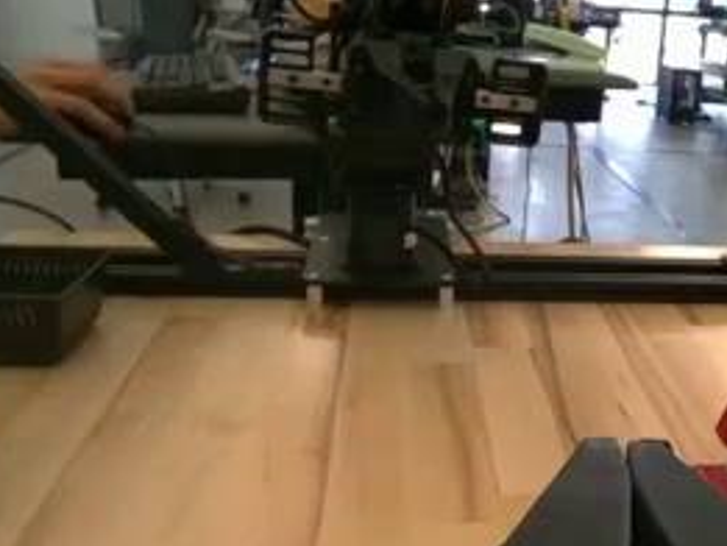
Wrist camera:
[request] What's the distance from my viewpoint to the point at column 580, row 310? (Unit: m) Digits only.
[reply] 0.745
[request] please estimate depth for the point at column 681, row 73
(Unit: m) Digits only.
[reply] 5.003
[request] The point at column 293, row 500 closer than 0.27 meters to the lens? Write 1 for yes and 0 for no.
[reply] 0
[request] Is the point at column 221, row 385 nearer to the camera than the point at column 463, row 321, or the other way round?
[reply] point at column 221, row 385
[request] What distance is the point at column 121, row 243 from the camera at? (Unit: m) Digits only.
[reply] 0.849
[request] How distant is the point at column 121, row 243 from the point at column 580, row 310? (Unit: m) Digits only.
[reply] 0.406
